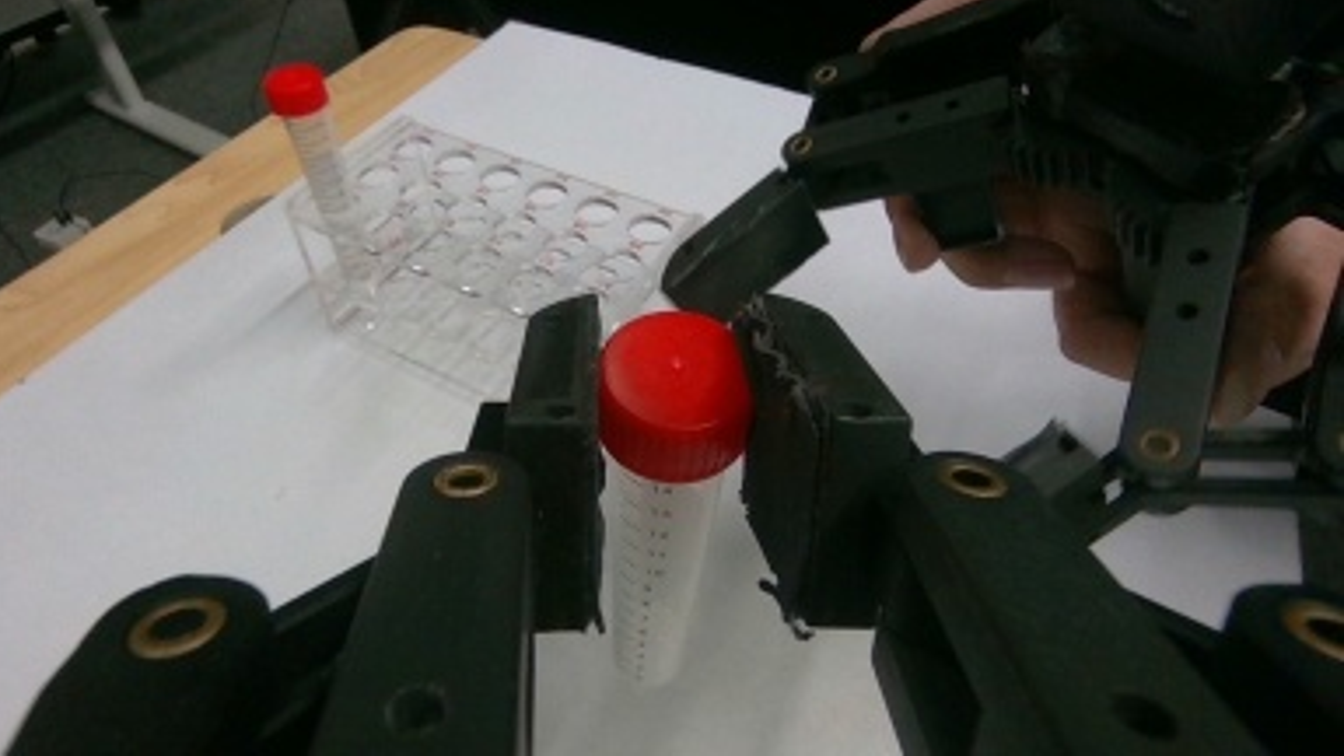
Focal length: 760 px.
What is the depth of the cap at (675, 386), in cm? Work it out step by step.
True size ≈ 2.0 cm
Opposite edges: (675, 313), (675, 481)
Apparent size = 481 - 313 = 168 px
Distance from the camera = focal length * true size / apparent size = 760 * 2.0 / 168 = 9.0 cm
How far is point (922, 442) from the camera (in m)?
0.315
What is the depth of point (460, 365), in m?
0.343
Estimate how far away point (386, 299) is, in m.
0.339
